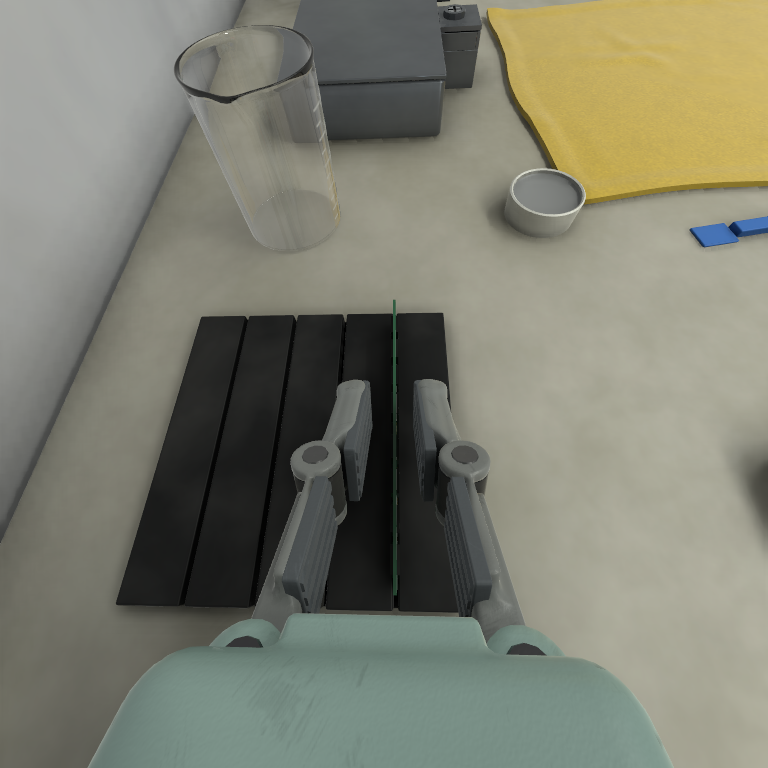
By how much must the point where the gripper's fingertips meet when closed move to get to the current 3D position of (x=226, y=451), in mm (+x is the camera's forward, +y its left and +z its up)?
(34, 82, -18)

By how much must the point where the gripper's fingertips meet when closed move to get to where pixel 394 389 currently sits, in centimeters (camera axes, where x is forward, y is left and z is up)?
(2.1, -0.2, 1.4)

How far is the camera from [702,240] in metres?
0.228

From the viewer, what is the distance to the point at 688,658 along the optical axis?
0.136 metres

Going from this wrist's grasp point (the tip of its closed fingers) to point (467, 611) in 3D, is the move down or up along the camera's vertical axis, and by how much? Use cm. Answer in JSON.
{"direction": "down", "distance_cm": 3.5}

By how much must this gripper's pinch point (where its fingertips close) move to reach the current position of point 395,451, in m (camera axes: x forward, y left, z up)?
(0.008, -0.002, -0.013)

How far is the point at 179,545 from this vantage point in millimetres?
152

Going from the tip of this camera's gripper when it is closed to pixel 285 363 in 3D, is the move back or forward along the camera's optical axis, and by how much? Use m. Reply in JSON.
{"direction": "forward", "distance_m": 0.055}

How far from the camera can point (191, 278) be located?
23.5cm

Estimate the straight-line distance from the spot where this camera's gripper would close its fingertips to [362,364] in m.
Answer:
0.061

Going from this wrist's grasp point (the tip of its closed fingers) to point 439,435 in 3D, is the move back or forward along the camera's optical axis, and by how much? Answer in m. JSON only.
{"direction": "back", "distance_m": 0.026}

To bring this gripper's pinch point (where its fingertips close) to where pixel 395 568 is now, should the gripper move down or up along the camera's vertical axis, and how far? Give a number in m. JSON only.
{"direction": "down", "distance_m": 0.052}

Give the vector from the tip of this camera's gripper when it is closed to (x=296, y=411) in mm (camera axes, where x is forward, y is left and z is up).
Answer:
(42, 49, 2)

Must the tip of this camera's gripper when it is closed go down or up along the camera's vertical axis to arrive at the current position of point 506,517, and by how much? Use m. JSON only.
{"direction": "down", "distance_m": 0.048}

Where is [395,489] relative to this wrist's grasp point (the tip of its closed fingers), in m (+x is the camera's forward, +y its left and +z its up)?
(0.002, -0.002, -0.027)

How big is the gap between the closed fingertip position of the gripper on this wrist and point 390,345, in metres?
0.068

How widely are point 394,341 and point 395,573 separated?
0.100 meters

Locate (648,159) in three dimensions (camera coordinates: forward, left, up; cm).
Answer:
(26.4, -20.7, 17.5)
